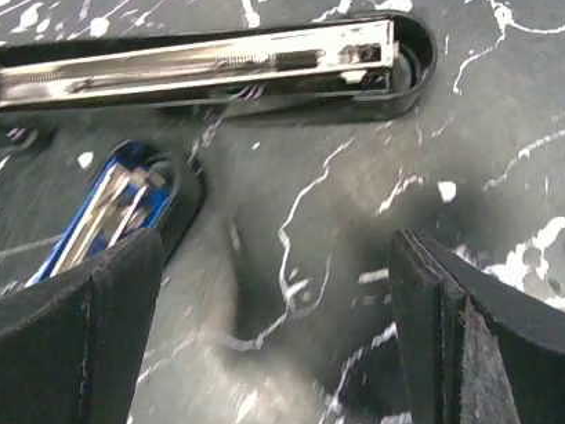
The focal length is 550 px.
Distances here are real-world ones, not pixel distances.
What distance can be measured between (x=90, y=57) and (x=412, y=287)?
0.403ft

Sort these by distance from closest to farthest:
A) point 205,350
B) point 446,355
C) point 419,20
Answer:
1. point 446,355
2. point 419,20
3. point 205,350

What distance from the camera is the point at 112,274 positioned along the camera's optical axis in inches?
4.55

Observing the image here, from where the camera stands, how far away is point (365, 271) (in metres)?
0.174

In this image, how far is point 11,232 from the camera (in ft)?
0.667

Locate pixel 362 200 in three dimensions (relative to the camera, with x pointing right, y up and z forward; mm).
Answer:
(26, 4, 174)

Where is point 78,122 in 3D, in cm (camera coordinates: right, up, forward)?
(-7.4, 3.3, 19.8)

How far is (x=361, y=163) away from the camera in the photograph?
17.4cm

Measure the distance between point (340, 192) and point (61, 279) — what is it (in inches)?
3.76

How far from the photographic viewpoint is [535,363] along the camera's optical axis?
0.223 ft

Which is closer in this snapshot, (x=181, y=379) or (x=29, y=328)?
(x=29, y=328)

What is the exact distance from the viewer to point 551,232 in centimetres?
16.1

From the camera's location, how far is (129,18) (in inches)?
7.65

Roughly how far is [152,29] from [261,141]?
0.058m

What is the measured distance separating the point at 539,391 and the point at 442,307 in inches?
1.55

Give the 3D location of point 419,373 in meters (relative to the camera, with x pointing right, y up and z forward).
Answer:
(0.032, -0.038, 0.128)

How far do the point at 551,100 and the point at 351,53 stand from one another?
0.064 meters

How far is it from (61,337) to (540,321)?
0.247ft

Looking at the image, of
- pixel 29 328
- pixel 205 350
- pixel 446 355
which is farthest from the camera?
pixel 205 350

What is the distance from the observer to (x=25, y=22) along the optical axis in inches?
8.03

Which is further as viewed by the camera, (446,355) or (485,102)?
(485,102)

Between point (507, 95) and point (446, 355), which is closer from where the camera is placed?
point (446, 355)

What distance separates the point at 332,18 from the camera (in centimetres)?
17.7
